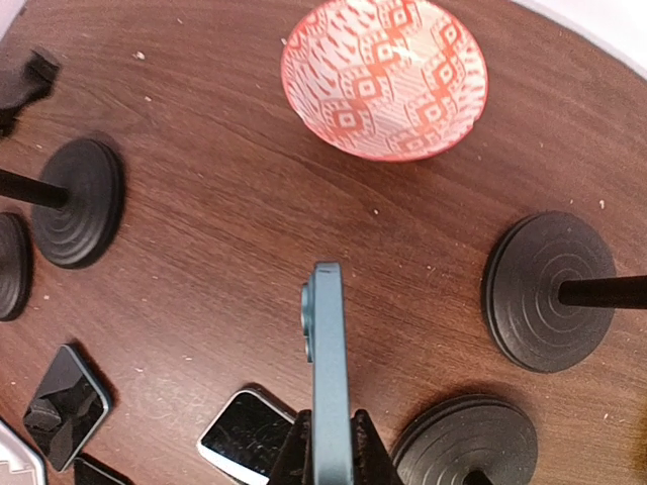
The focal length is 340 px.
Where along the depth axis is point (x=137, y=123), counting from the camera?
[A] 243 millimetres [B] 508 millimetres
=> [A]
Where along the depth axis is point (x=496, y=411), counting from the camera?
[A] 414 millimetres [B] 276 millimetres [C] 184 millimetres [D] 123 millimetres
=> [C]
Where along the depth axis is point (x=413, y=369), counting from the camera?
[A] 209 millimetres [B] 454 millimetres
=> [A]
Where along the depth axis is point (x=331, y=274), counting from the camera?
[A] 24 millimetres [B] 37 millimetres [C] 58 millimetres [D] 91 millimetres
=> [D]
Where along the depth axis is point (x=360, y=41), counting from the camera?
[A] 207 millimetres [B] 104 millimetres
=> [A]
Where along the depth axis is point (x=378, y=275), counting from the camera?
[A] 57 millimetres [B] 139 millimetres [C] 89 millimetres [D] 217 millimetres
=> [D]
